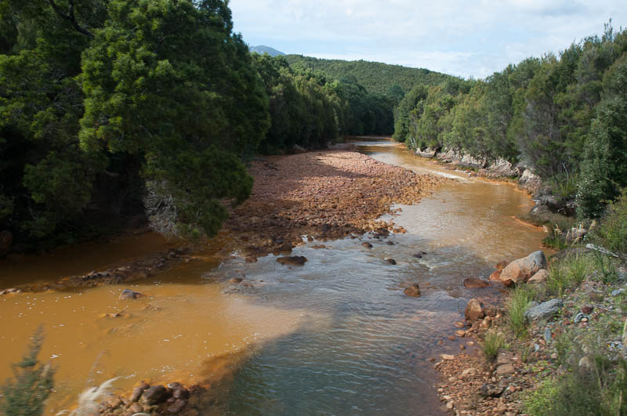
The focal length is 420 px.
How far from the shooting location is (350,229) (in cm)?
1708

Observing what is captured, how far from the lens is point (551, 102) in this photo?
24.1m

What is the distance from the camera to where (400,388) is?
6.81 meters

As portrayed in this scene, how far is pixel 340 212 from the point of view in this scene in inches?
778

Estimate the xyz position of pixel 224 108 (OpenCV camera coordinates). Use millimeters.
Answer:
(-3130, -3503, 14844)

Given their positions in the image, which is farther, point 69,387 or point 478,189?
point 478,189

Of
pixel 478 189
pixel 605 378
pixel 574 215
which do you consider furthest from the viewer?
pixel 478 189

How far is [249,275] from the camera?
12.1 m

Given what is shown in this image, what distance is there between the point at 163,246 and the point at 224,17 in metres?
9.12

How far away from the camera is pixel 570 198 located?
19.2m

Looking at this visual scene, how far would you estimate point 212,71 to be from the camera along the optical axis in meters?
13.9

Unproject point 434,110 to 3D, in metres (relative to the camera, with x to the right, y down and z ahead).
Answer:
(15.79, -12.67, 55.00)

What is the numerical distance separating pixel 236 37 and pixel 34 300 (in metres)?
13.0

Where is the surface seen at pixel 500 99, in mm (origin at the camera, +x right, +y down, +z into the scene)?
(14679, -8555, 33125)

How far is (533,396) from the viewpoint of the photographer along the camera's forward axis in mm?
5758

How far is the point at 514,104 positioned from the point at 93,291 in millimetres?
30112

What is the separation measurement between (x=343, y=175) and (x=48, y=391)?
26942 millimetres

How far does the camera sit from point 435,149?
5409cm

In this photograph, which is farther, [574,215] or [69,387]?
[574,215]

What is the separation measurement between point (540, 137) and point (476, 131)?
44.2ft

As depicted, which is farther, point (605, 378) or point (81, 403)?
point (81, 403)

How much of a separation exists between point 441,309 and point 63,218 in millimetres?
10733

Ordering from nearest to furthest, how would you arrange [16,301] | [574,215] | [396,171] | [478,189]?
[16,301] < [574,215] < [478,189] < [396,171]
